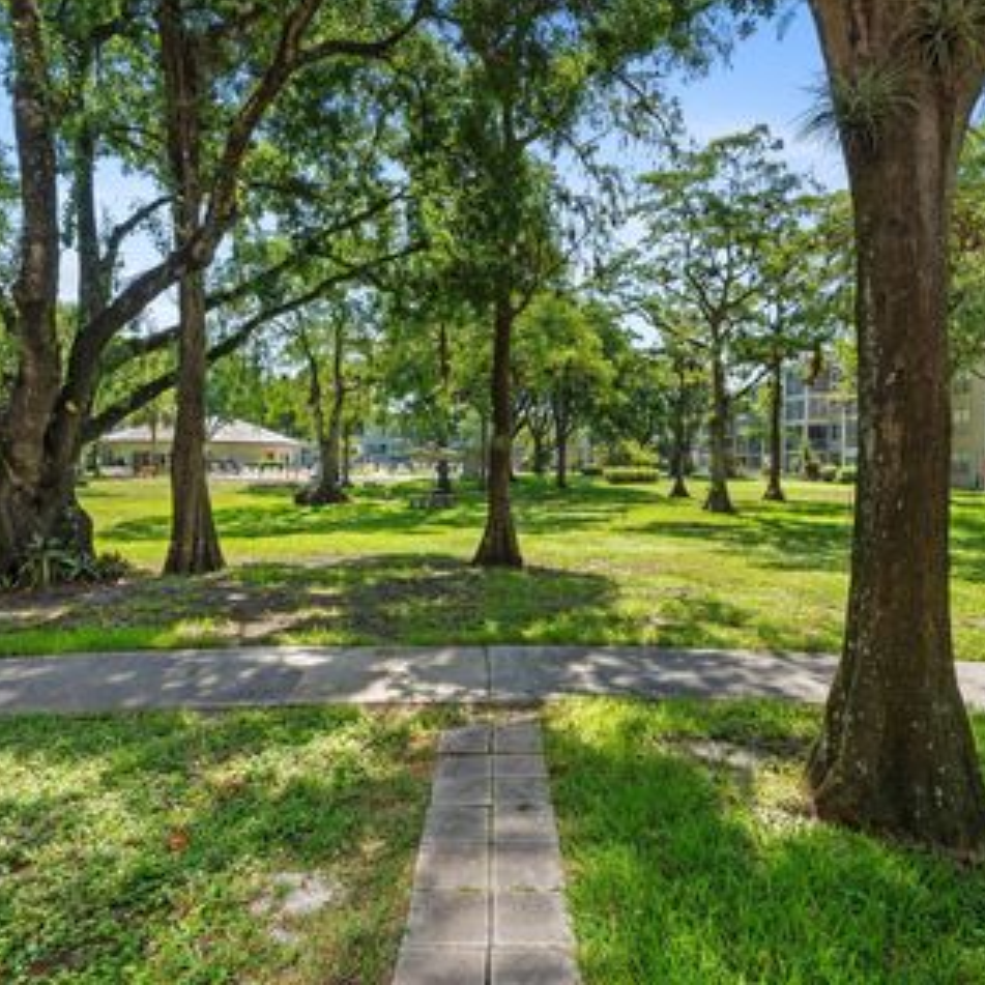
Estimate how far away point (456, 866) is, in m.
2.826
